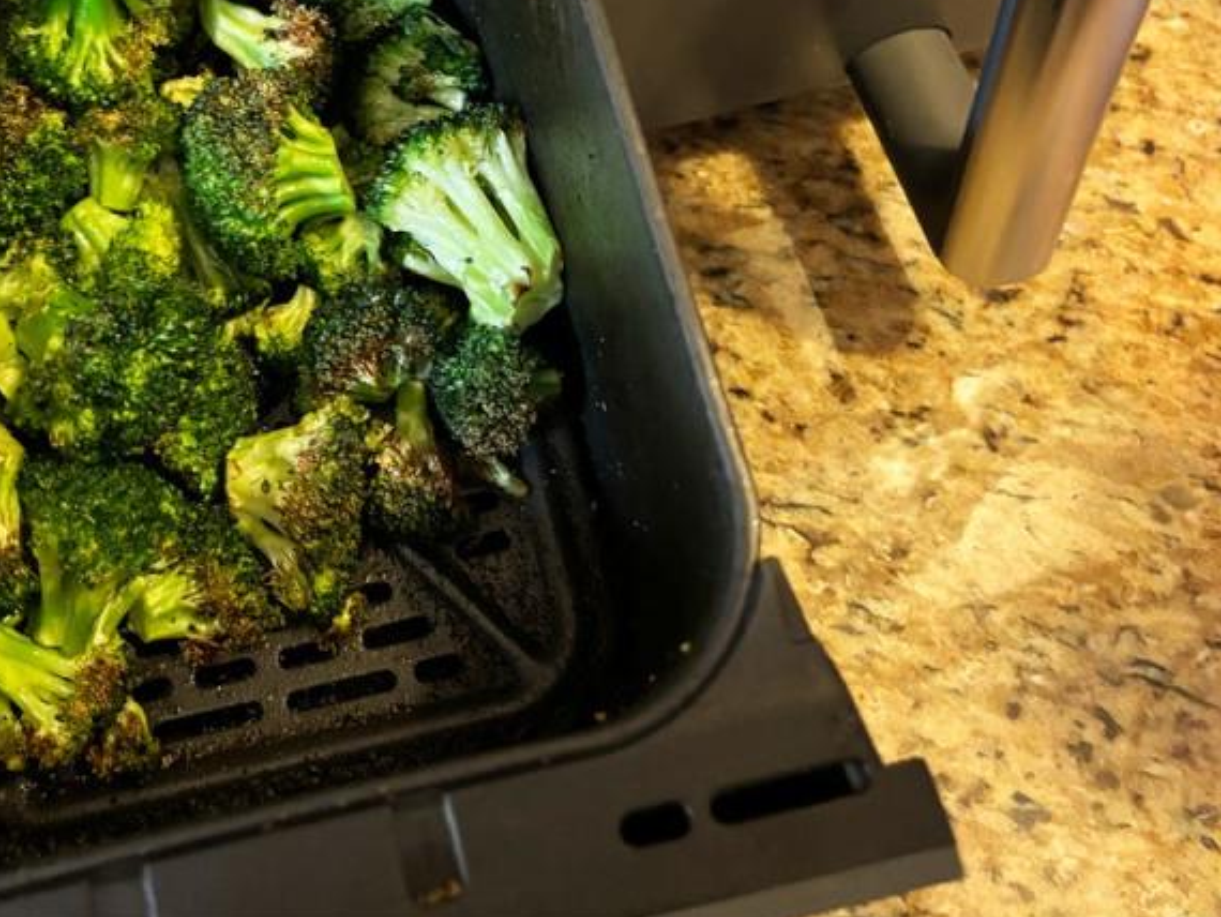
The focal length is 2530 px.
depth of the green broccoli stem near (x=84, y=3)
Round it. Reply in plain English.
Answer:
Roughly 22 in.
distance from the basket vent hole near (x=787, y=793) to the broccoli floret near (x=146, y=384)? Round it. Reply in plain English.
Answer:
Straight line: 6 in.
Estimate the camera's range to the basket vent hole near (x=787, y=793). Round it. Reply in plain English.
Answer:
That's 16 in.
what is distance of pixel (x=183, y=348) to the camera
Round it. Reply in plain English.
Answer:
Depth: 21 in.
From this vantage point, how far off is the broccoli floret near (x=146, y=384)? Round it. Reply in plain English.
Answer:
Estimated at 20 in.
